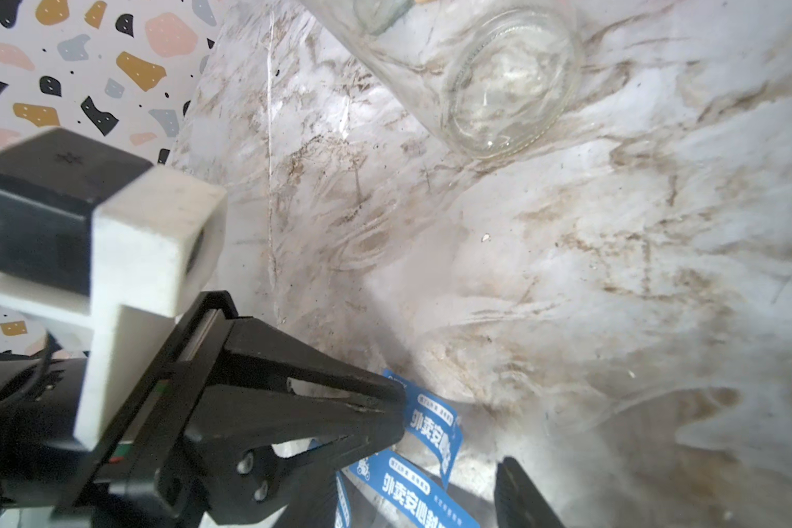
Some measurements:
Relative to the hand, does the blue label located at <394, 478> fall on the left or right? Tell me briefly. Left for the blue label located at <394, 478>.
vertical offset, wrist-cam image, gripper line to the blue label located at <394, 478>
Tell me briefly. Go 62 millimetres down.
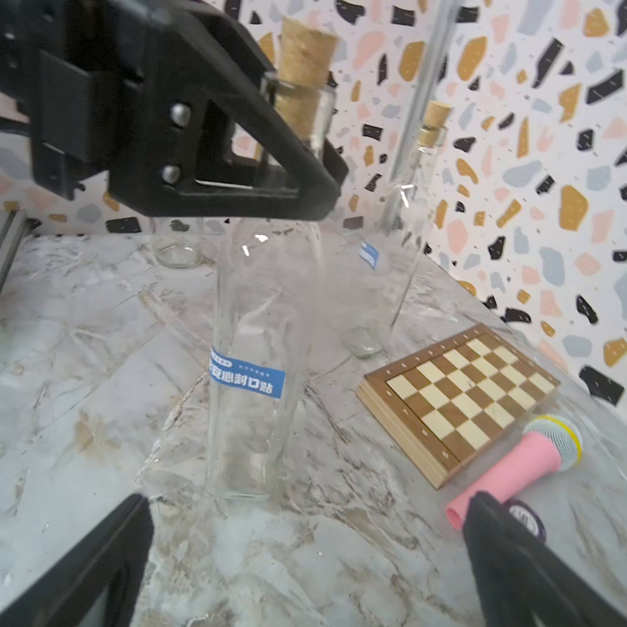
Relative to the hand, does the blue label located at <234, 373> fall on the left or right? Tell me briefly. Left for the blue label located at <234, 373>.
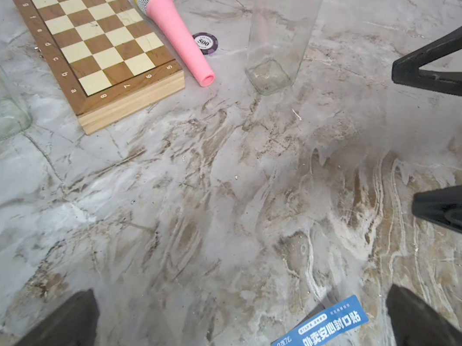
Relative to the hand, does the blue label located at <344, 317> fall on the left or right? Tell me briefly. Right for the blue label located at <344, 317>.
